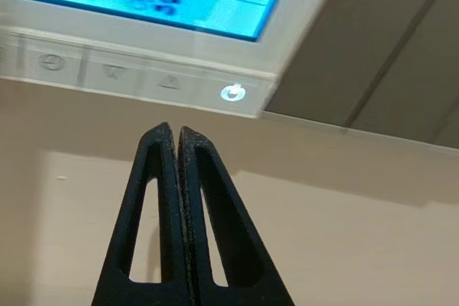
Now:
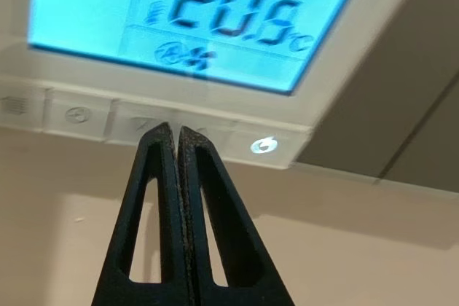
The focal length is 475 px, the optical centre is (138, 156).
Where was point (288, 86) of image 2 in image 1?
[253, 32]
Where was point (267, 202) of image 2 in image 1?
[244, 158]
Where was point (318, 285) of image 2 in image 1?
[297, 244]
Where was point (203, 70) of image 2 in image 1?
[171, 16]
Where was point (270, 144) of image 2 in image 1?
[239, 92]
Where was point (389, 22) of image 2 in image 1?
out of view
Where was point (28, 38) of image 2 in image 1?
out of view
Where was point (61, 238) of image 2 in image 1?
[45, 197]
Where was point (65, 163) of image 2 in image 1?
[45, 119]
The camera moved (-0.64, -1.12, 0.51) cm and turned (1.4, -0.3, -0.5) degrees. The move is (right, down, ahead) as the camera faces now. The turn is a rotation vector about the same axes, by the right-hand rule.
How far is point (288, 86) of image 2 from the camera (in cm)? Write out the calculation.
Match in image 1: (253, 32)
Lens distortion: small
Without the rotation = (253, 32) rotated by (-1.4, 0.3, 0.5) degrees = (256, 45)
Parallax in y = 45 - 86 = -41 px
Pixels from centre = 45 - 156 = -111 px
Depth = (focal length · move down - pixels from centre · move ahead) / parallax = (475 · (-1.12) - (-111) · 0.51) / (-41) = (-532 - (-56.61)) / (-41) = -475.39 / (-41) = 11.6 cm
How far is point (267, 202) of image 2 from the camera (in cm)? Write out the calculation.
Match in image 1: (244, 158)
Lens distortion: small
Without the rotation = (244, 158) rotated by (-1.4, 0.3, 0.5) degrees = (247, 171)
Parallax in y = 171 - 202 = -31 px
Pixels from centre = 171 - 156 = 15 px
Depth = (focal length · move down - pixels from centre · move ahead) / parallax = (475 · (-1.12) - 15 · 0.51) / (-31) = (-532 - 7.65) / (-31) = -539.65 / (-31) = 17.4 cm
